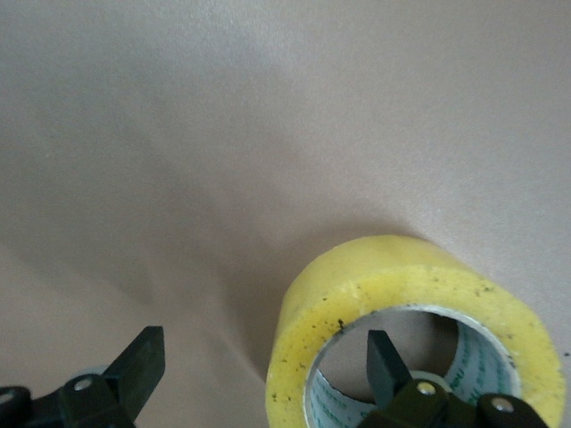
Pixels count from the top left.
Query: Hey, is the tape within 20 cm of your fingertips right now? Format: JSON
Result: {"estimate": true}
